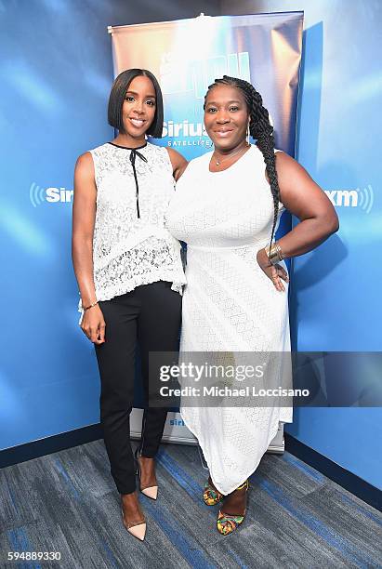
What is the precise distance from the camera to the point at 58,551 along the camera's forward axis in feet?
5.61

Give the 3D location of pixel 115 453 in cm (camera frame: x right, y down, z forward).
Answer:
(-30, 66, 177)

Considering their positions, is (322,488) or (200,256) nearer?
(200,256)

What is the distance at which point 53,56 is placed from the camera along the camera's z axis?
2039mm

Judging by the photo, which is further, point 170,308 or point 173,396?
point 173,396

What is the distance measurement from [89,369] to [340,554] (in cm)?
143

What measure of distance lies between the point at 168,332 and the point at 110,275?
1.09ft

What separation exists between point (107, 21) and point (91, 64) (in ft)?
0.75

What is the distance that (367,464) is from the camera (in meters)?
1.95

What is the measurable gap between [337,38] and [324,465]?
74.1 inches

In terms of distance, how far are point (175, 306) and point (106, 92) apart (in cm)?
118

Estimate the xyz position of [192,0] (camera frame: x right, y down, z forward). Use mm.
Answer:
(10, -1505, 2393)

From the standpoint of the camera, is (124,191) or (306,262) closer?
(124,191)

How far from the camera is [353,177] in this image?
1.84 meters

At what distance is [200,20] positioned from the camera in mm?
1931

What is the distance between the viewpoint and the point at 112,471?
1824 millimetres

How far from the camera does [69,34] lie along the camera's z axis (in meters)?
2.06

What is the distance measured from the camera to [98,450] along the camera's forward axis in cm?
238

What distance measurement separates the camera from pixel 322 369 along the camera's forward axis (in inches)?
83.9

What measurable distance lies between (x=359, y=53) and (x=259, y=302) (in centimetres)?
106

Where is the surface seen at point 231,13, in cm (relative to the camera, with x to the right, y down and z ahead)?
(22, -144, 241)
